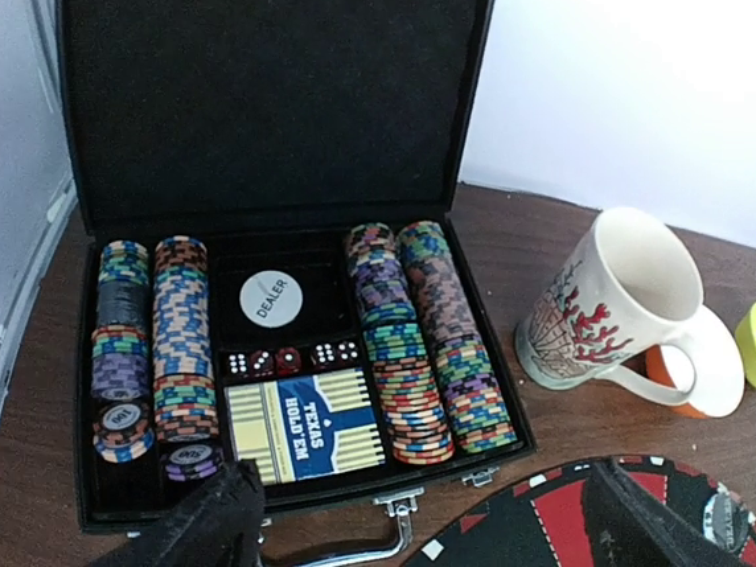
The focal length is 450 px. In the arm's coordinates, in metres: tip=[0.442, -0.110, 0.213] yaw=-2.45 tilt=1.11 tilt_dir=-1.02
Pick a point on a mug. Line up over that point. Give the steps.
Mug: pixel (624, 295)
Spot straight below the gripper: (337, 529)
Gap right in the picture ≈ 0.135 m
Gap up in the picture ≈ 0.114 m
Picture right, in the arm's axes = (cos(yaw), sin(yaw)) = (cos(-2.45), sin(-2.45)) = (-0.770, -0.638)
Picture up, in the arm's axes = (-sin(yaw), cos(yaw)) = (0.638, -0.770)
Move = gap right * picture right + gap up * picture up = 0.135 * (-0.770, -0.638) + 0.114 * (0.638, -0.770) = (-0.031, -0.174) m
Target = tip + move = (0.442, -0.110) + (-0.031, -0.174) = (0.411, -0.284) m
Distance to move = sqrt((-0.031)^2 + (-0.174)^2) = 0.177 m
Lined up to begin with (within 0.02 m)? 0.177 >= 0.02, so no
